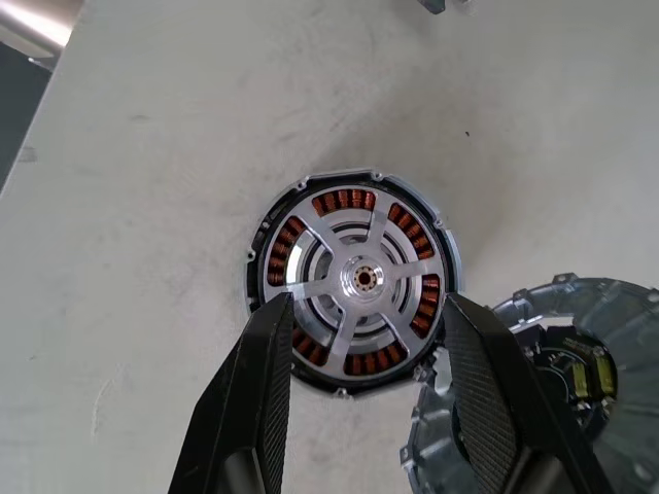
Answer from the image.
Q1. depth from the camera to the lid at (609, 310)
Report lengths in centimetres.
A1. 10.5 cm

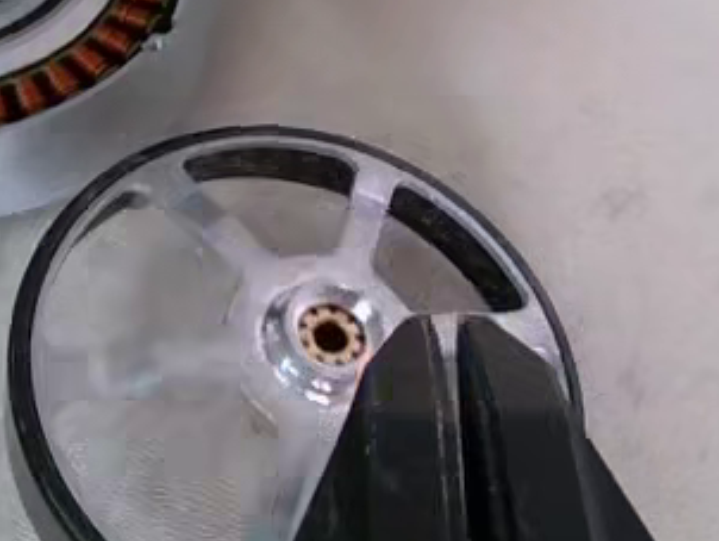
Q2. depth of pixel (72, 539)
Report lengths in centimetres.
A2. 13.4 cm

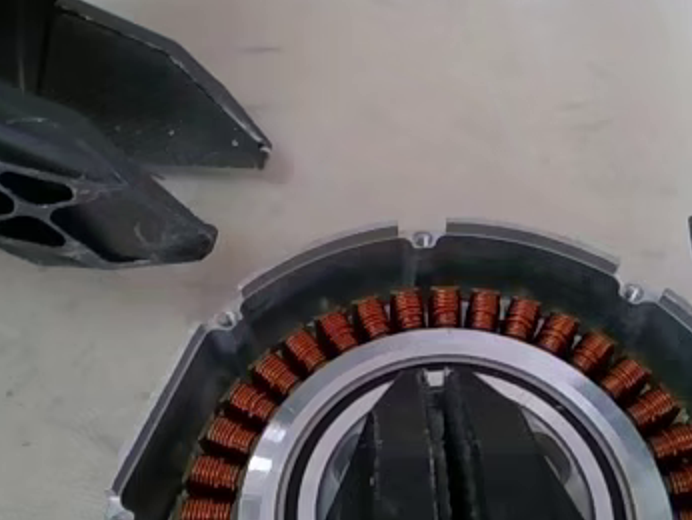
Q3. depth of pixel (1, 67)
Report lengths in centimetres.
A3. 16.4 cm

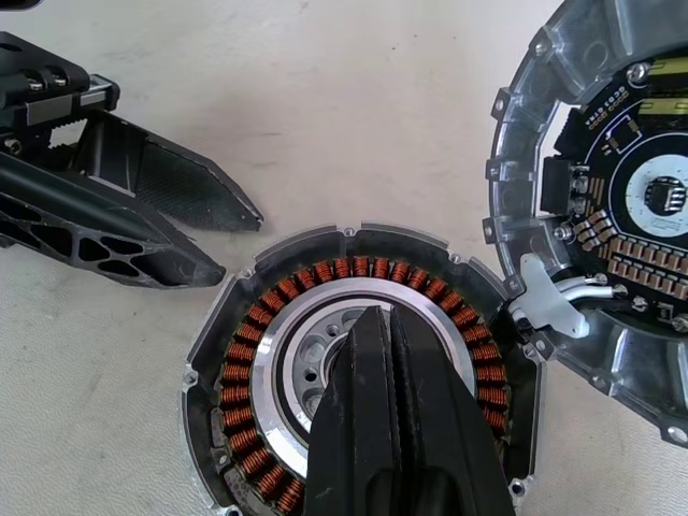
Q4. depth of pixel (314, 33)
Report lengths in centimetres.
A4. 26.1 cm

